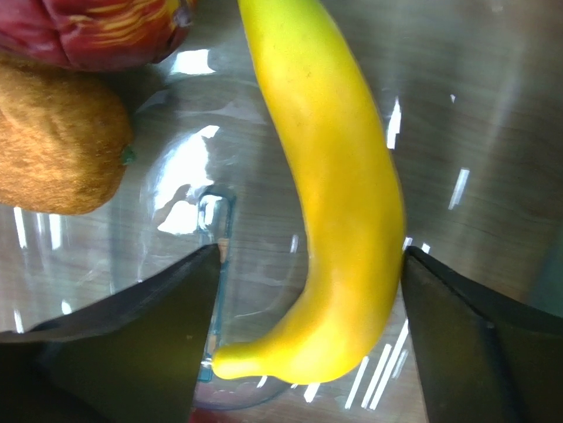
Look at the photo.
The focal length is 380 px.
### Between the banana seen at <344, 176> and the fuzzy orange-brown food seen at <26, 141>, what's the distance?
9.3 centimeters

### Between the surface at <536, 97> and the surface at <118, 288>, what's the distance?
19.9 centimeters

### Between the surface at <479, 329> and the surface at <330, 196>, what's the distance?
5.6 centimeters

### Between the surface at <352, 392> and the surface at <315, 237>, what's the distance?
12.3 centimeters

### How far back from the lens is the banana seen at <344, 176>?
11.2 centimeters

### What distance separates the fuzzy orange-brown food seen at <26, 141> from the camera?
11.4 centimeters

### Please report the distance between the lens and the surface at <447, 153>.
14.0 centimeters

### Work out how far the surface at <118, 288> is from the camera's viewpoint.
19.2 centimeters

